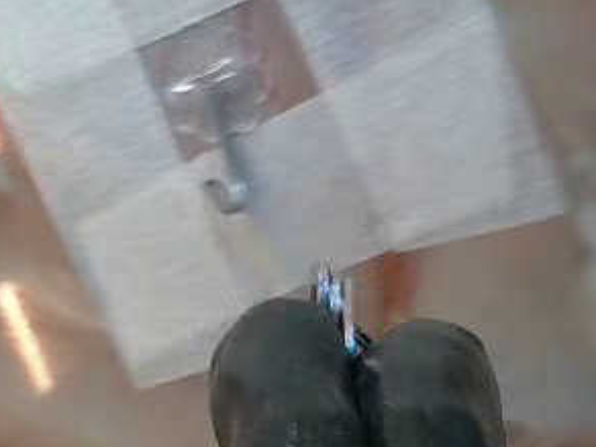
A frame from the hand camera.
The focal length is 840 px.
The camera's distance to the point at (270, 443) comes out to 0.070 meters.
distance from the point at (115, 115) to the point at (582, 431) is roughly 0.122 meters
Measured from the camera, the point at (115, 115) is 0.178 meters away.
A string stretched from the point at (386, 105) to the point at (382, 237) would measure 0.027 meters.
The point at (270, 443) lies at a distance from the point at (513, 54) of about 0.110 meters.
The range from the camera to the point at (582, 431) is 0.174 meters.
